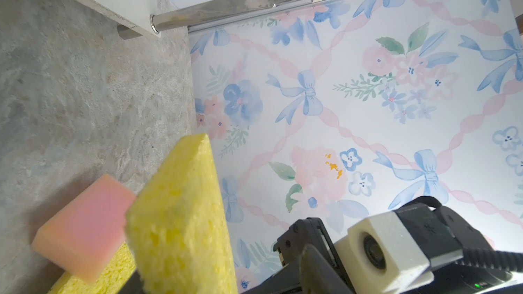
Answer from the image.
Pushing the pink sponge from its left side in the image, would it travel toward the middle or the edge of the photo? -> the middle
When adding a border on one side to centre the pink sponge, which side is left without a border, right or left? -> right
